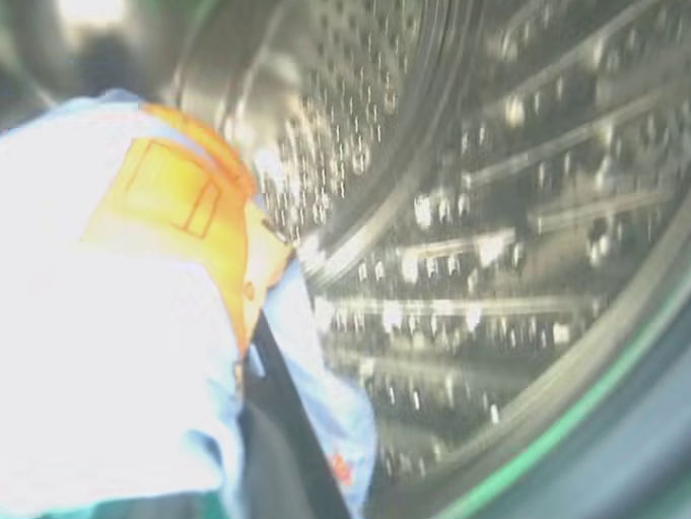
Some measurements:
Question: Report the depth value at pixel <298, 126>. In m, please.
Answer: 0.366

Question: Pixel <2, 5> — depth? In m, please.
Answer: 0.266

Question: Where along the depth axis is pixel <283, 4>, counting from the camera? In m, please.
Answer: 0.320

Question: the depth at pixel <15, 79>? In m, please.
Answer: 0.287

